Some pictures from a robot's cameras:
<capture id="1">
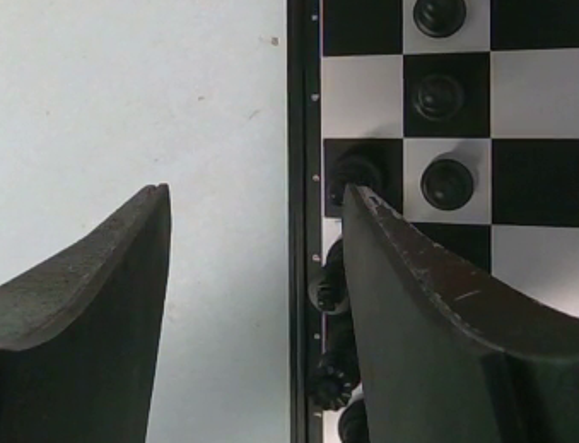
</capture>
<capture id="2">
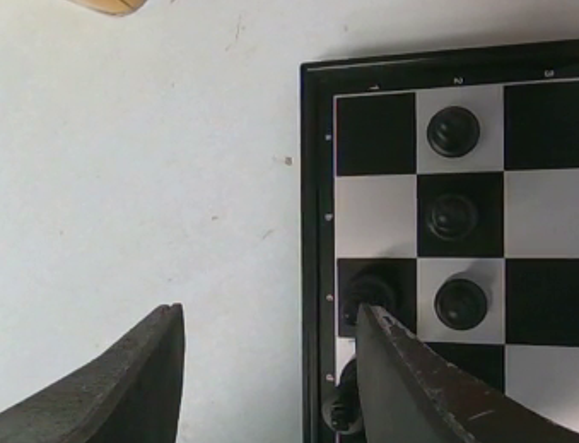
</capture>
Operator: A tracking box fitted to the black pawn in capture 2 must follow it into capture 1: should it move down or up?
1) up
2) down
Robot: 1
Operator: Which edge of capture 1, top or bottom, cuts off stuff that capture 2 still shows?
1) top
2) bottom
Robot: 1
